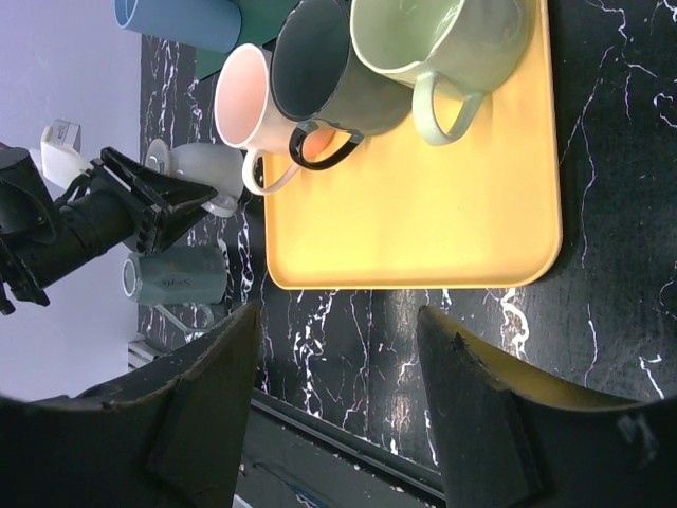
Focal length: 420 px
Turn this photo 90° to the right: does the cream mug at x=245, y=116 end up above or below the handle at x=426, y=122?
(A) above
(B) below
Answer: A
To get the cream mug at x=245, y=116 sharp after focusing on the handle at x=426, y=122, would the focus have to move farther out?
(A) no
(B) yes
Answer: B
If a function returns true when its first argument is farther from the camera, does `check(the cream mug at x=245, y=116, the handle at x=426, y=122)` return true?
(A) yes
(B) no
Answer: A
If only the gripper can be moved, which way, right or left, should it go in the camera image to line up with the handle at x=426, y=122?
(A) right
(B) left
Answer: A
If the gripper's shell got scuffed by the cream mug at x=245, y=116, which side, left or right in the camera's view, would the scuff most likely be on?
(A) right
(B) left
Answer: B
